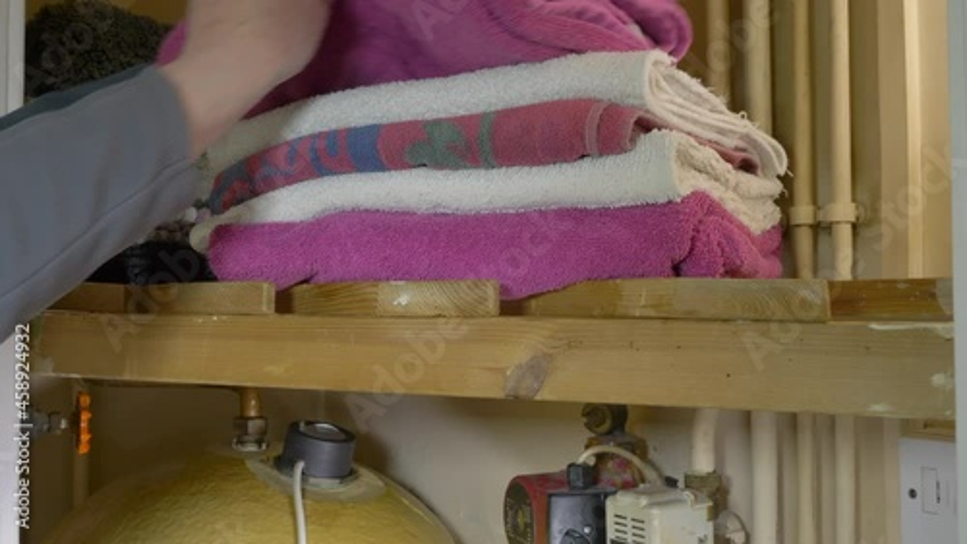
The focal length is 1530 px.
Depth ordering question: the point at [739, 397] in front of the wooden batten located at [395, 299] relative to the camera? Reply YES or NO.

YES.

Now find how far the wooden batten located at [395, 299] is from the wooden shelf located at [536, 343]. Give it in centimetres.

Estimated: 12.8 cm.

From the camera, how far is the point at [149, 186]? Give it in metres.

1.052 m.

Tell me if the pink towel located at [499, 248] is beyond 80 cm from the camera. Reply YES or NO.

YES.

